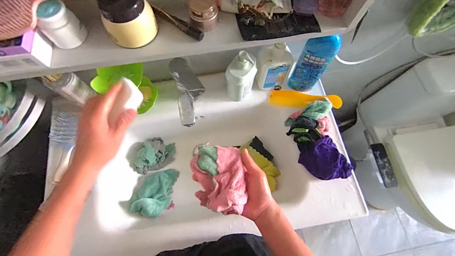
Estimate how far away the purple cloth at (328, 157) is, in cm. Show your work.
Edge pixels: (298, 162), (350, 163)
Real size ~ 13.3 cm
Size in the image = sqrt((350 - 298)**2 + (163 - 162)**2) = 52 px
Focal length ~ 210 px
Distance from the camera = focal length * real size / size in the image = 210 * 13.3 / 52 = 53.7 cm
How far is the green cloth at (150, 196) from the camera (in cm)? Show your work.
Edge pixels: (128, 204), (173, 204)
Real size ~ 13.1 cm
Size in the image = 173 - 128 = 45 px
Distance from the camera = focal length * real size / size in the image = 210 * 13.1 / 45 = 61.1 cm
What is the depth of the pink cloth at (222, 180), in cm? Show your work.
Edge pixels: (219, 146), (219, 213)
Real size ~ 12.8 cm
Size in the image = 213 - 146 = 67 px
Distance from the camera = focal length * real size / size in the image = 210 * 12.8 / 67 = 40.1 cm
